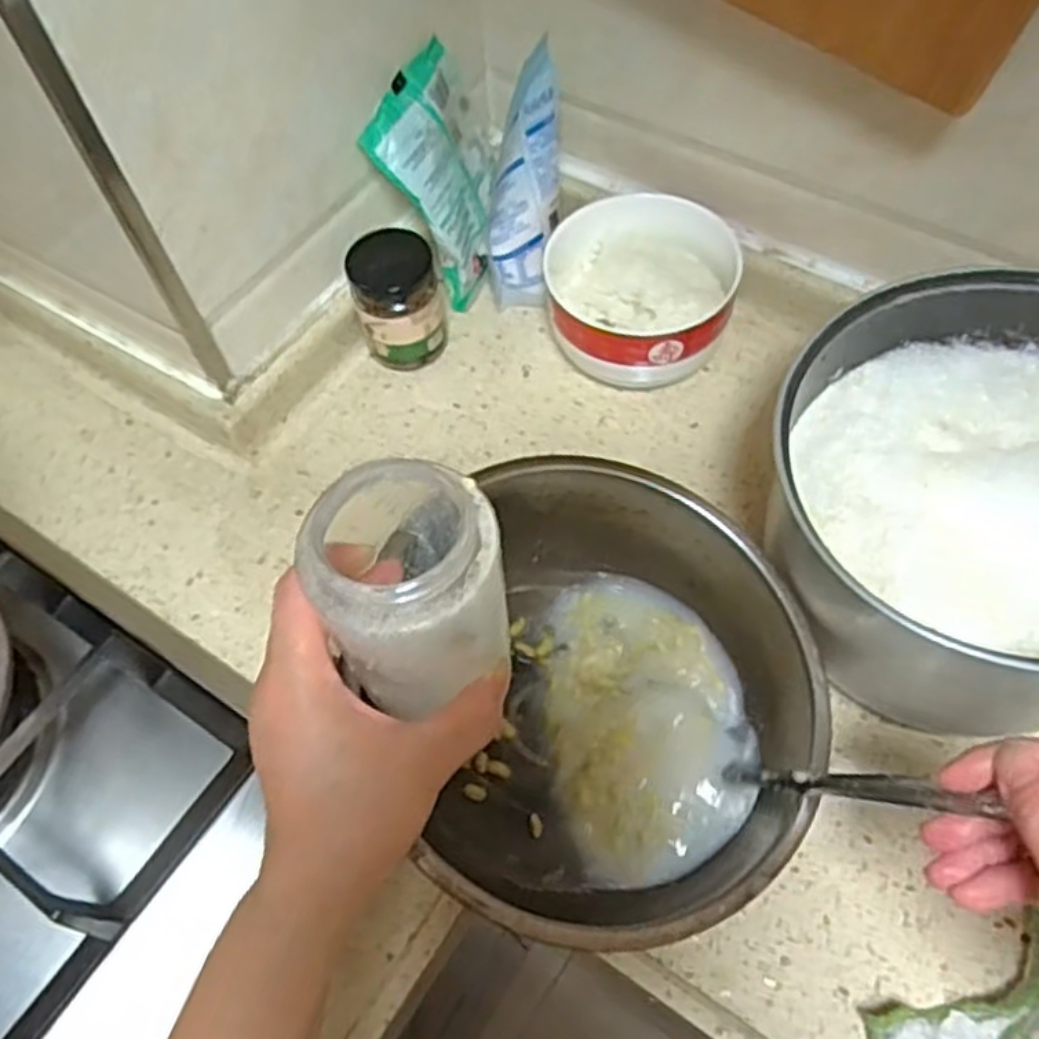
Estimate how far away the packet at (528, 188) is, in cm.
63.3
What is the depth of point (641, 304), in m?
0.587
